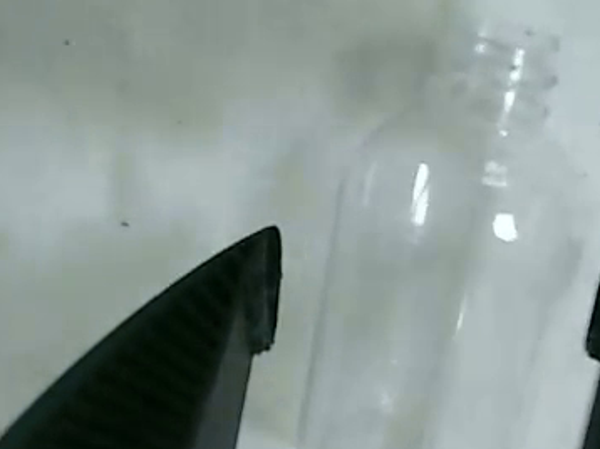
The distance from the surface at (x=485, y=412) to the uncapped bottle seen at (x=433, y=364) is 18mm.
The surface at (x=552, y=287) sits 158mm from the camera.
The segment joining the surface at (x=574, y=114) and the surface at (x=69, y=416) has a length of 104mm.
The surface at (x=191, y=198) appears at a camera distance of 149mm.
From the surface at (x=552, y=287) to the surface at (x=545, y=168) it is 27mm.
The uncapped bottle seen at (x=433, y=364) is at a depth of 165mm.
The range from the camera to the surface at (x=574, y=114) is 143mm.
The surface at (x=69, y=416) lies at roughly 94mm from the camera.
